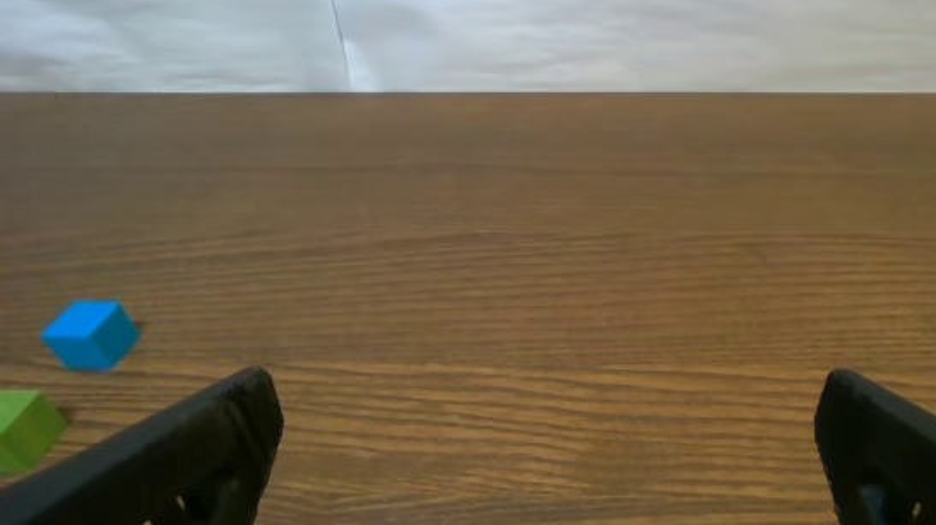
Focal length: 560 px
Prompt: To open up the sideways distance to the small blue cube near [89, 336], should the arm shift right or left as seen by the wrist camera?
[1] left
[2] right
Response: 2

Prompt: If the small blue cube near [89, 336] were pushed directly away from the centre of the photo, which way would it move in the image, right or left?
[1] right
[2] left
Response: 2

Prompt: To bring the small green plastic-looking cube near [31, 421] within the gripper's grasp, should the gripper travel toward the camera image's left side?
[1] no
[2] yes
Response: 2

